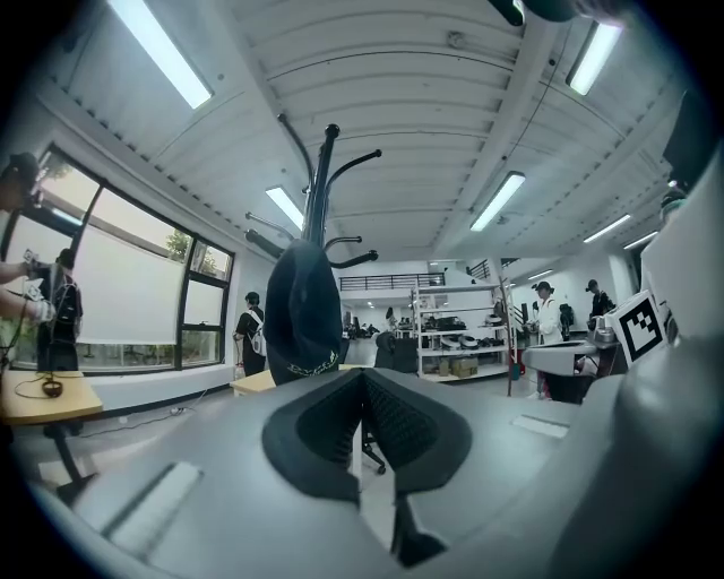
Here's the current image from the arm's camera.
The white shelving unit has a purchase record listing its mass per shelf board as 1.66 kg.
Is the cap seen at (301, 319) nearer the camera than the point at (230, 354), or is it the reverse?
the cap seen at (301, 319)

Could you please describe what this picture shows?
A wide fisheye view from a gripper shows a dark cap hanging on a black coat stand in a bright, white workshop-like room with windows, shelves, tables and several people in the background.

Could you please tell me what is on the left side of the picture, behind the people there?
Large windows with dark frames

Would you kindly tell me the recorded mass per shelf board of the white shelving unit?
1.66 kg

